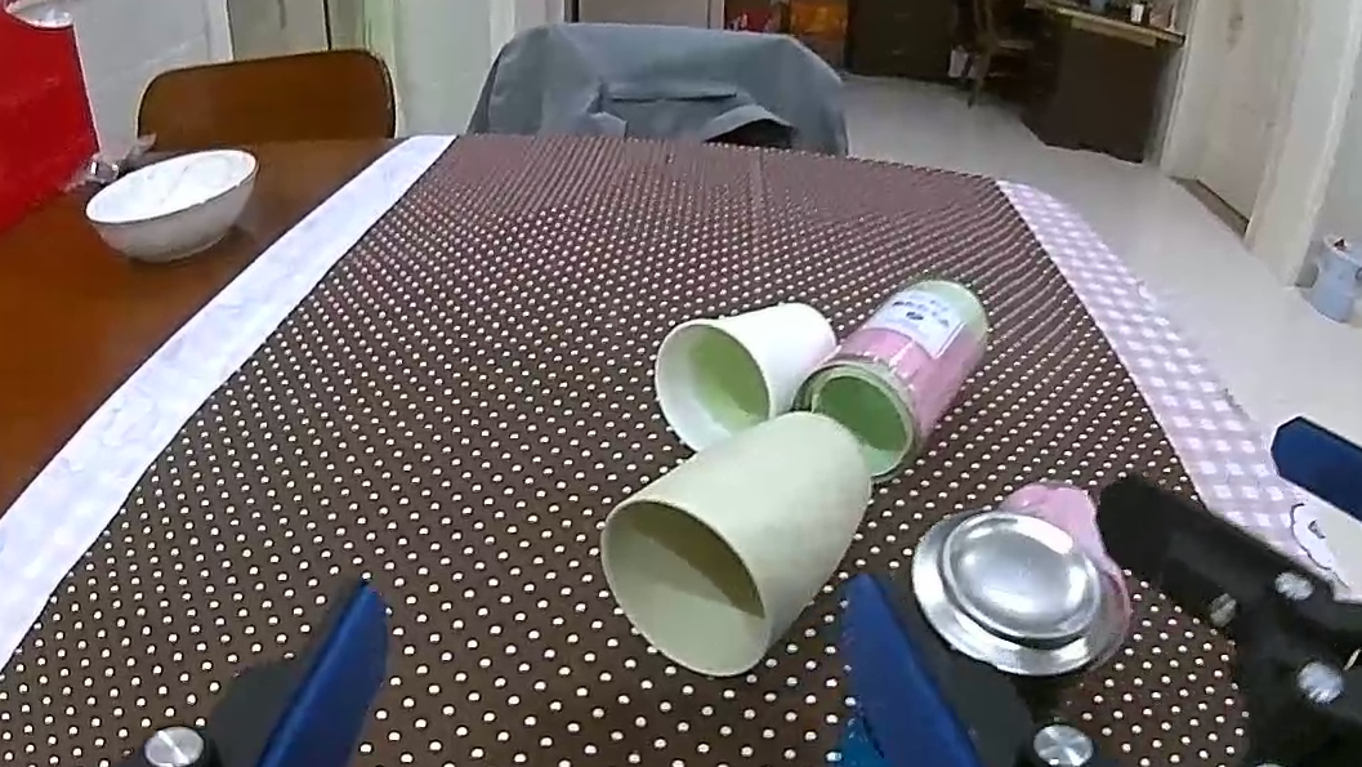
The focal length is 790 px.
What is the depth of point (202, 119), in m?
1.005
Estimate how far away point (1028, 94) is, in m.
3.642
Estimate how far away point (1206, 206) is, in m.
2.947
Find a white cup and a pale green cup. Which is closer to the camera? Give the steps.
White cup: pixel (742, 373), depth ≈ 41.0 cm
Pale green cup: pixel (736, 540), depth ≈ 26.0 cm
Comparison: 26.0 < 41.0
Answer: pale green cup
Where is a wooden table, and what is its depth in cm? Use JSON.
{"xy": [1, 360], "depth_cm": 48.6}
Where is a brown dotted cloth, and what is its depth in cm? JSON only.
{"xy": [478, 347], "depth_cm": 49.5}
